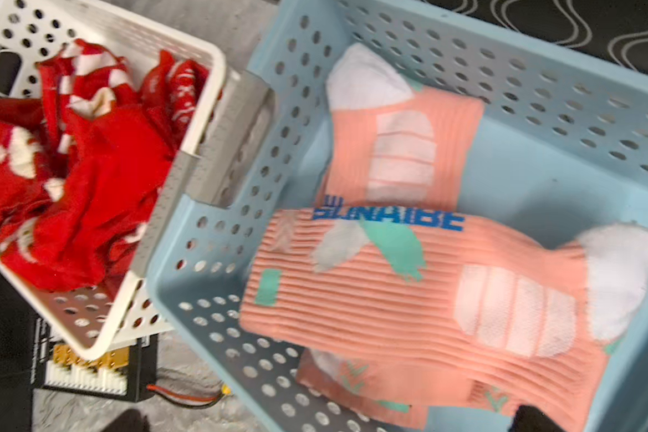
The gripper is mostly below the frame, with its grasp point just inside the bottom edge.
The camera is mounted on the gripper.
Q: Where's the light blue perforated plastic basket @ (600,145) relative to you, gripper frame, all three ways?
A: 5.5 inches right; 1.3 inches up; 5.2 inches forward
